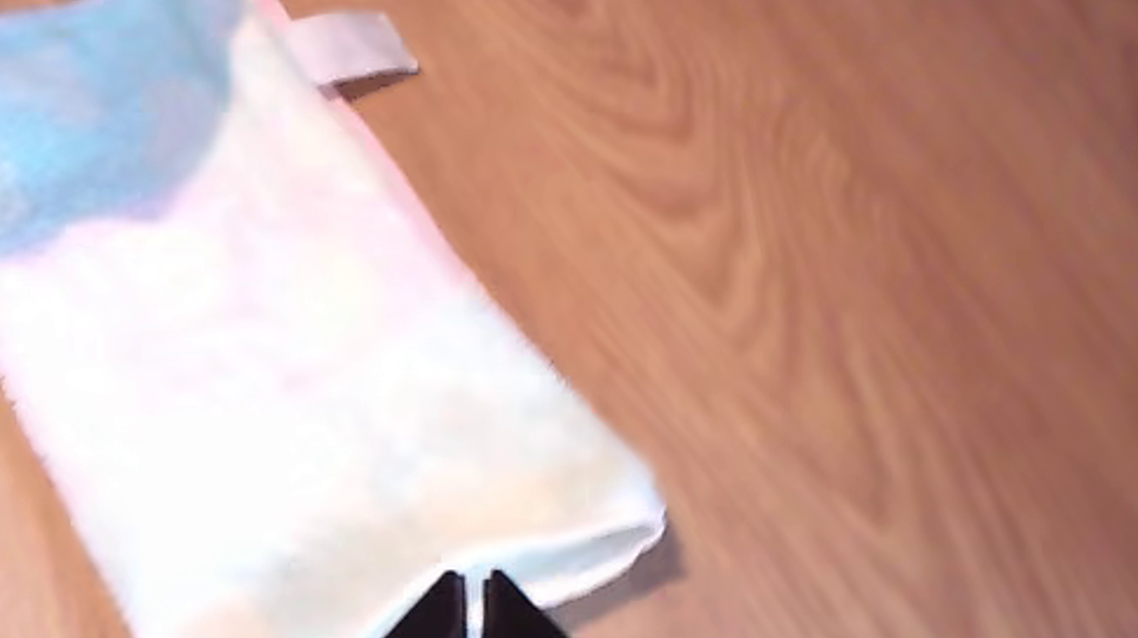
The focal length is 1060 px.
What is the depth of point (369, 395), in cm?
27.4
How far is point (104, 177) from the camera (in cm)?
30.4
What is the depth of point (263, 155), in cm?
30.5
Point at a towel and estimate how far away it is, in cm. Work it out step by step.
Pixel: (287, 416)
Edge pixels: (29, 436), (429, 224)
Size in the image = √((429 - 29)² + (436 - 224)²) = 453 px
Real size ≈ 12.0 cm
Distance = focal length × real size / size in the image = 1060 × 12.0 / 453 = 28.1 cm
